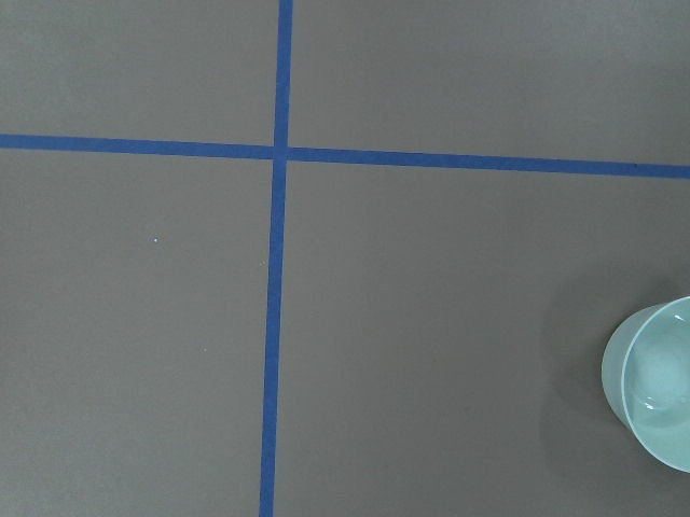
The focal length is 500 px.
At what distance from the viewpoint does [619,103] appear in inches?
14.86

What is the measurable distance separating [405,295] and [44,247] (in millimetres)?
261

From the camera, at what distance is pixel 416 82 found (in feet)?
1.21

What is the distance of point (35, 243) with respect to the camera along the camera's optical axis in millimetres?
355

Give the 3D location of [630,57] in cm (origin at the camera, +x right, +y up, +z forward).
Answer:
(21.6, 15.4, 37.8)

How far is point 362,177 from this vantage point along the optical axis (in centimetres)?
36.7

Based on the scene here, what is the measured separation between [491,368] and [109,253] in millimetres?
289

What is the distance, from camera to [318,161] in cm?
36.6

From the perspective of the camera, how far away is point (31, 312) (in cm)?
35.4

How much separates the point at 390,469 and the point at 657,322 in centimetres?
22.6

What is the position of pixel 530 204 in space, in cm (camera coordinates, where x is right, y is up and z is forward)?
(13.8, 4.2, 37.3)

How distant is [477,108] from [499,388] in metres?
0.21

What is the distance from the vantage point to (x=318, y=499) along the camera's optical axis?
363 millimetres

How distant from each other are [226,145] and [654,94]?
325 millimetres

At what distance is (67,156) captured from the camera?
14.06 inches

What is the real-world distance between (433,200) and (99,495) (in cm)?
32.1

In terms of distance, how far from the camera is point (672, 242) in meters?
0.38

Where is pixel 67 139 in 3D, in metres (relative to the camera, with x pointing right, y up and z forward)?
(-0.199, 0.087, 0.358)
